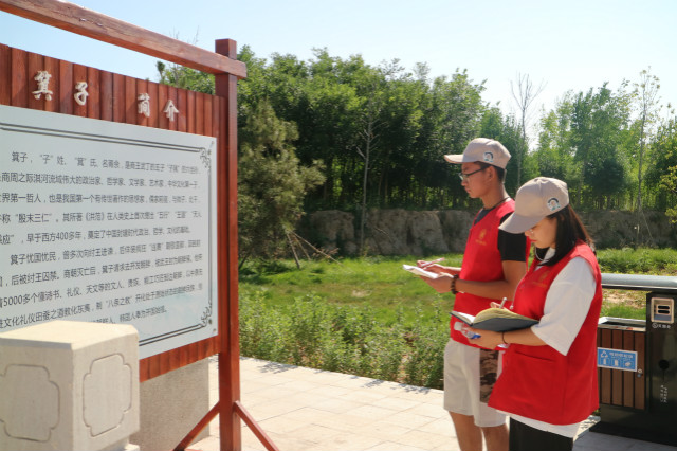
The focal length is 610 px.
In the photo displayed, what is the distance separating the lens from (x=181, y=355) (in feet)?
11.3

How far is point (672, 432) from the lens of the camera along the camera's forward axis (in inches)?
178

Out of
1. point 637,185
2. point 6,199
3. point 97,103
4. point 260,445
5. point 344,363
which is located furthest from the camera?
point 637,185

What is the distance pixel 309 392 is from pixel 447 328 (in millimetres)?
2077

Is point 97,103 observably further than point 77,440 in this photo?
Yes

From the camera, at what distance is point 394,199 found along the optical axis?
100ft

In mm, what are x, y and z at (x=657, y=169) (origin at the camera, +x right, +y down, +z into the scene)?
(16142, -2811, 30797)

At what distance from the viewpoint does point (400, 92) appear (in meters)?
28.3

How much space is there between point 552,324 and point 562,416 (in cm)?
36

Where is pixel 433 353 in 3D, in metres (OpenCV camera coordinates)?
(1.03, 1.39, 6.62)

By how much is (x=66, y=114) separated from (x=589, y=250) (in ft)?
7.57

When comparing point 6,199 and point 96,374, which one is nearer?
point 96,374

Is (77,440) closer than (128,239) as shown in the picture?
Yes

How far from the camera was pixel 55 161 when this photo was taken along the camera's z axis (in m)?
2.65

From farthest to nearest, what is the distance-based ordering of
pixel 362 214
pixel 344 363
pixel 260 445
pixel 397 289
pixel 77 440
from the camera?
pixel 362 214, pixel 397 289, pixel 344 363, pixel 260 445, pixel 77 440

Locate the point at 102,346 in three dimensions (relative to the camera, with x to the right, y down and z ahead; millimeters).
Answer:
(-719, 368, 1851)

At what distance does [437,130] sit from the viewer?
1174 inches

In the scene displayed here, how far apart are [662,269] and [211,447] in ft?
57.9

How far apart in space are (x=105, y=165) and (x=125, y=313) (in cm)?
74

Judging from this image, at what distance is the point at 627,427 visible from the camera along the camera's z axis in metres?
4.75

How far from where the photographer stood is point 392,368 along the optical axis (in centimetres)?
664

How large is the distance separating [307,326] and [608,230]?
2657cm

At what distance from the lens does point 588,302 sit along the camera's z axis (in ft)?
7.66
